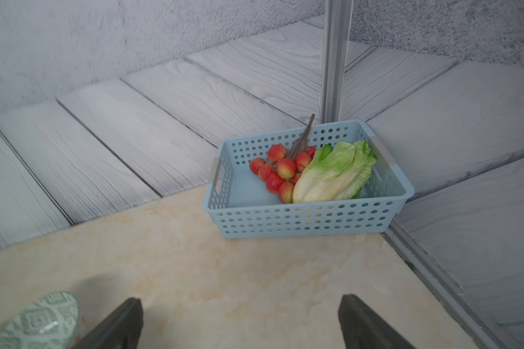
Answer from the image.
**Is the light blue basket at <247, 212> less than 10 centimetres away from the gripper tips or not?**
No.

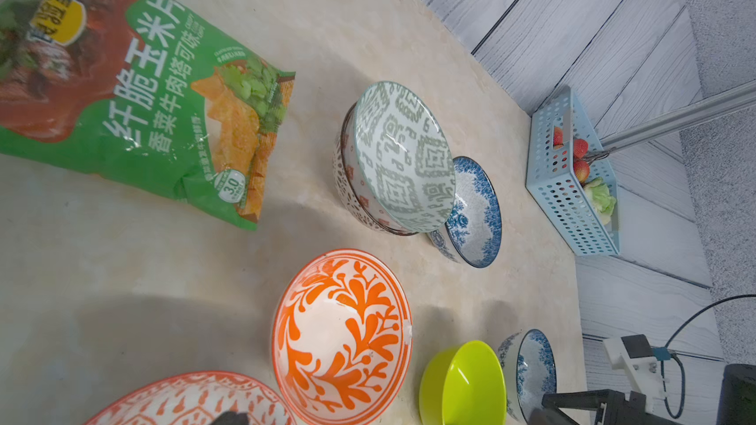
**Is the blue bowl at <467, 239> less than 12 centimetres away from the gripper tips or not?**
No.

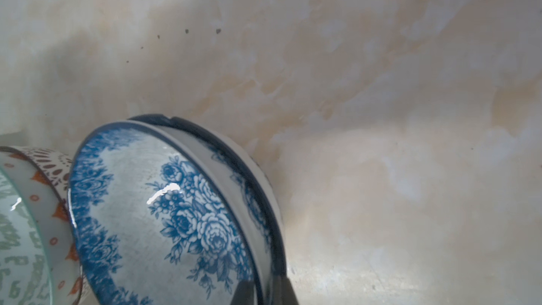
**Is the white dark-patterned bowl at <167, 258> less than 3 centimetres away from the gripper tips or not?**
No.

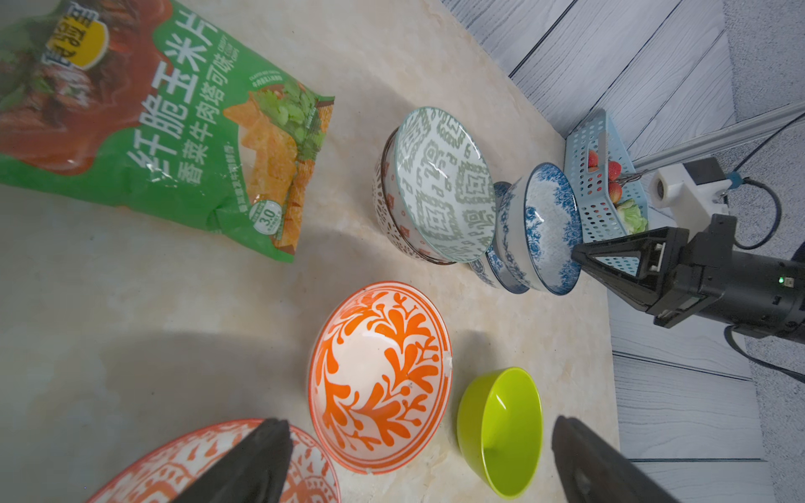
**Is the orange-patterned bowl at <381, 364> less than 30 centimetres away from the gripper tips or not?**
Yes.

